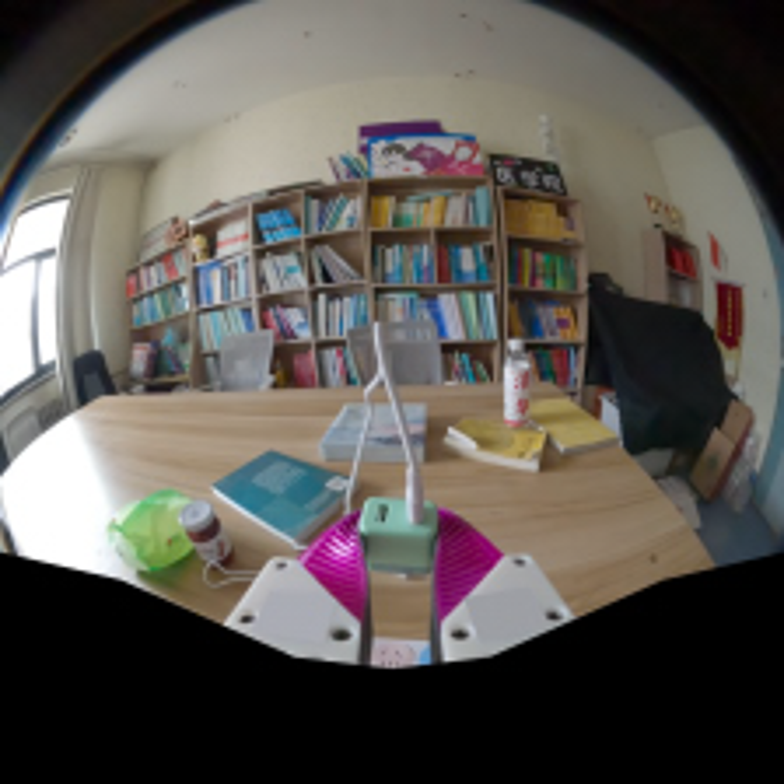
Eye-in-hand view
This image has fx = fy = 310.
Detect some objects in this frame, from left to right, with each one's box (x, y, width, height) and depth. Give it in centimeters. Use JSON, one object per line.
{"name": "wooden bookshelf", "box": [126, 238, 74, 150], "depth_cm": 210.4}
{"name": "wooden bookshelf", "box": [178, 175, 410, 221], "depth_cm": 180.6}
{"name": "teal book", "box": [214, 452, 132, 98], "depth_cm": 47.2}
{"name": "gray mesh chair", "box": [217, 329, 56, 63], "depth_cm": 192.0}
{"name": "gray mesh chair", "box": [346, 318, 98, 67], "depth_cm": 157.6}
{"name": "yellow book", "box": [430, 196, 18, 32], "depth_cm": 166.0}
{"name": "yellow book", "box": [444, 416, 102, 56], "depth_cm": 59.8}
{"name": "wooden bookshelf", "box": [497, 186, 91, 216], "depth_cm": 161.1}
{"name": "clear plastic bottle", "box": [504, 340, 28, 87], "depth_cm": 62.2}
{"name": "yellow book", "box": [528, 399, 92, 56], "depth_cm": 62.5}

